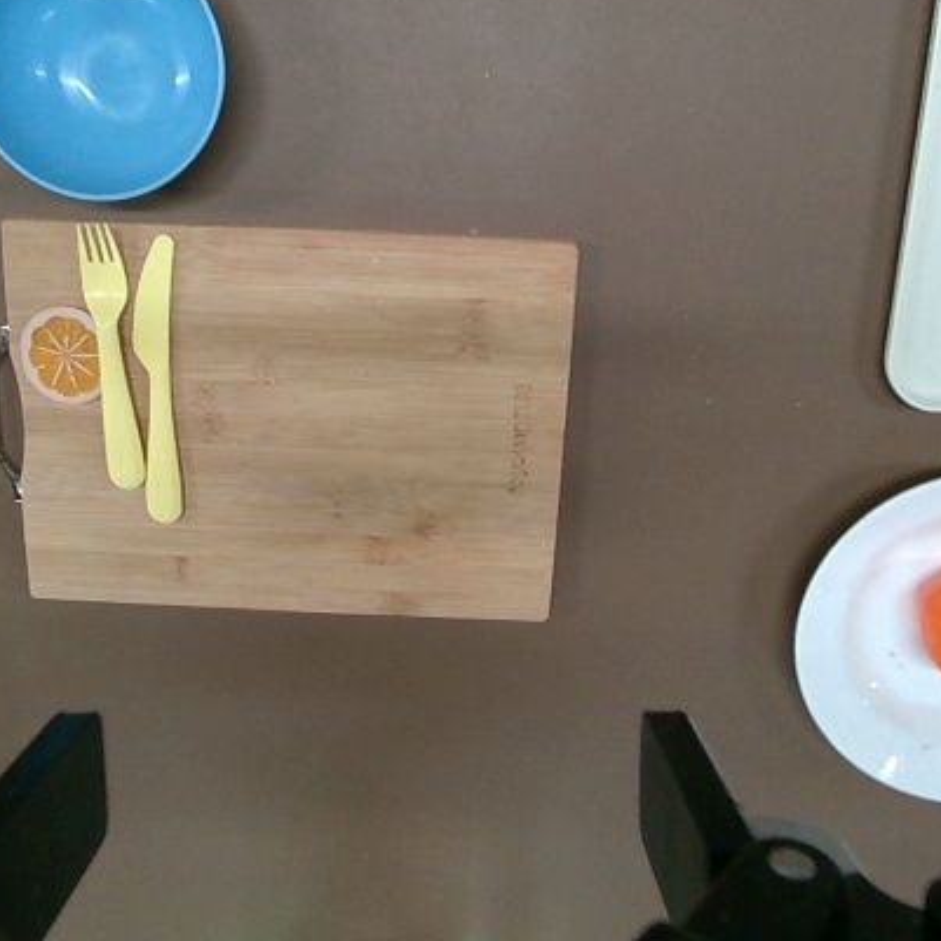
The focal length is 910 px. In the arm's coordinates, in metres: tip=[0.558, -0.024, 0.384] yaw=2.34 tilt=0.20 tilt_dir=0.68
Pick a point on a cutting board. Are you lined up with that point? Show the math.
Cutting board: at (369, 378)
Where the gripper would land: (425, 313)
Error right in the picture ≈ -0.033 m
Error up in the picture ≈ -0.039 m
Picture right, in the arm's axes = (cos(yaw), sin(yaw)) = (cos(2.34), sin(2.34)) = (-0.696, 0.718)
Picture up, in the arm's axes = (-sin(yaw), cos(yaw)) = (-0.718, -0.696)
Move = error right · picture right + error up · picture up = -0.033 · (-0.696, 0.718) + (-0.039) · (-0.718, -0.696) = (0.051, 0.003) m
New position = tip + move = (0.558, -0.024) + (0.051, 0.003) = (0.609, -0.021) m
Length of the move = √(0.051² + 0.003²) = 0.051 m
Lined up (within 0.02 m)? 0.051 ≥ 0.02, so no
